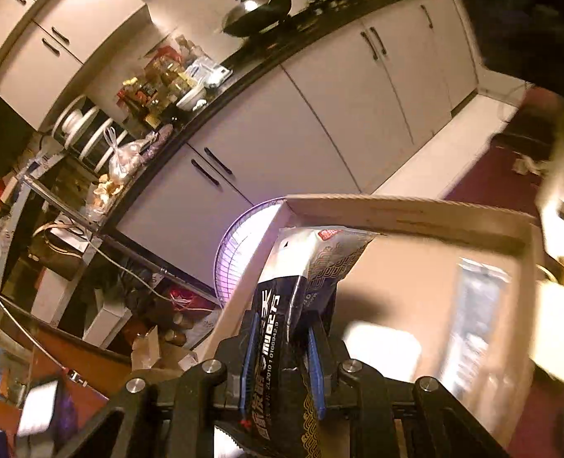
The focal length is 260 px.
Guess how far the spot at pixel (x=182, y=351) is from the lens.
1169mm

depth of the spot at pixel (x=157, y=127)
859mm

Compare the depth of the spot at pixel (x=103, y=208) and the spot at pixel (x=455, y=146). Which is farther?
The spot at pixel (x=455, y=146)

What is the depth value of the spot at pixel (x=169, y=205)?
798mm

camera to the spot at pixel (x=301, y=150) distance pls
886mm

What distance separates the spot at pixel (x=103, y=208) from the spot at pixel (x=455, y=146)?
1552mm

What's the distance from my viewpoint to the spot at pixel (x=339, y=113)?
859mm

